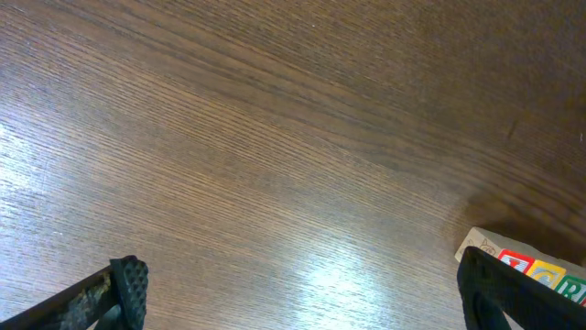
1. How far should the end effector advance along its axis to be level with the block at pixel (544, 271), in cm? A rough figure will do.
9 centimeters.
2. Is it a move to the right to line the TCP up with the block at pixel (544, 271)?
Yep.
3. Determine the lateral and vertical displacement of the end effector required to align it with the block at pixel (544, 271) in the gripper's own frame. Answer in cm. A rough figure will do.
Right: 18 centimeters; down: 9 centimeters.
